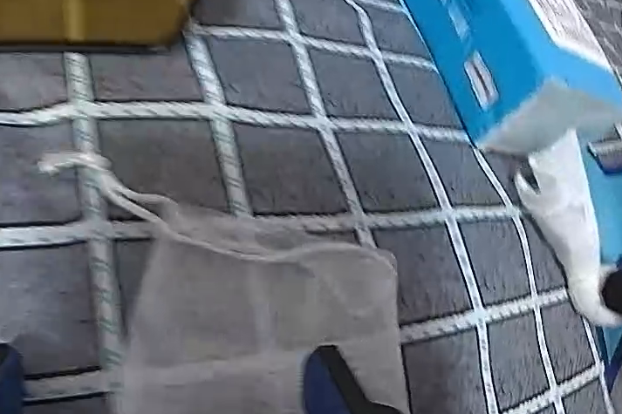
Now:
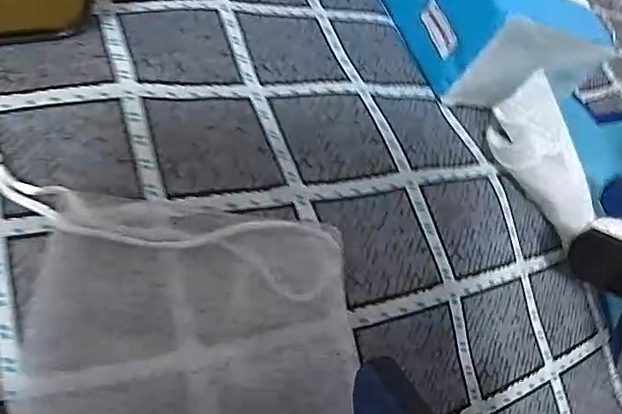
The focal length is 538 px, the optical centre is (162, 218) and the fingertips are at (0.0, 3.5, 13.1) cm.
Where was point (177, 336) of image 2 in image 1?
[259, 340]
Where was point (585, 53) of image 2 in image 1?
[606, 113]
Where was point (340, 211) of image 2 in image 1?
[393, 239]
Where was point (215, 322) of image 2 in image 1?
[292, 330]
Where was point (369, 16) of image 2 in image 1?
[417, 61]
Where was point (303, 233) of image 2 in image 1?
[364, 256]
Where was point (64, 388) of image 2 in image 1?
[163, 382]
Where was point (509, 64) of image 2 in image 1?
[544, 121]
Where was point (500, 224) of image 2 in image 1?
[519, 261]
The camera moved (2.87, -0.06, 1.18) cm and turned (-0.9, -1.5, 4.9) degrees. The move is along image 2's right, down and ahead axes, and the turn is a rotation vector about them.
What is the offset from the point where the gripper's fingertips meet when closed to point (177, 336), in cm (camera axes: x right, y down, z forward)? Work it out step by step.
In image 1: (259, 340)
Lens distortion: small
With the camera's turn undone = (259, 340) rotated by (0.9, 1.5, -4.9) degrees = (283, 322)
Disparity in x = 283 - 177 = 106 px
Pixels from centre = 283 - 162 = 121 px
Depth = (focal length * move right - pixels from centre * move ahead) / disparity = (538 * 2.87 - 121 * 1.18) / 106 = (1544.06 - 142.78) / 106 = 1401.28 / 106 = 13.2 cm
Right of the camera = (x - centre x) * depth / focal length = (177 - 162) * 13.2 / 538 = 0.4 cm
Down from the camera = (y - centre y) * depth / focal length = (336 - 218) * 13.2 / 538 = 2.9 cm
Offset = (right, down, depth) - fingertips = (0.4, 2.9, 13.2) - (0.0, 3.5, 13.1) = (0.4, -0.6, 0.1) cm
Between the fingers? yes
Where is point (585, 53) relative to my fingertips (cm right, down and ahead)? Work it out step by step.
In image 1: (606, 113)
Lens distortion: too large to triangulate
Depth ≈ 16.3 cm
Right of the camera ≈ 17.5 cm
Down from the camera ≈ -6.8 cm
Offset = (right, down, depth) - fingertips = (17.5, -6.8, 16.3) - (0.0, 3.5, 13.1) = (17.5, -10.3, 3.2) cm
Between the fingers? no
